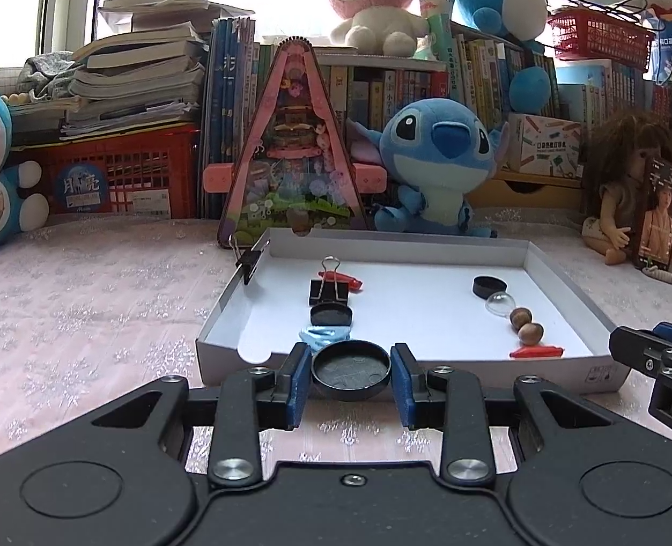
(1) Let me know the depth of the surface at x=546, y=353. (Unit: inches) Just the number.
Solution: 10.5
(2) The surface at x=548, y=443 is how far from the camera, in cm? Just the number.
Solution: 6.3
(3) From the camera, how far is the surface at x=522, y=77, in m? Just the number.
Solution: 0.542
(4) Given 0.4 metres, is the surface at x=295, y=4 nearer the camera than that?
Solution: No.
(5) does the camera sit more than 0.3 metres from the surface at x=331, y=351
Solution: No.
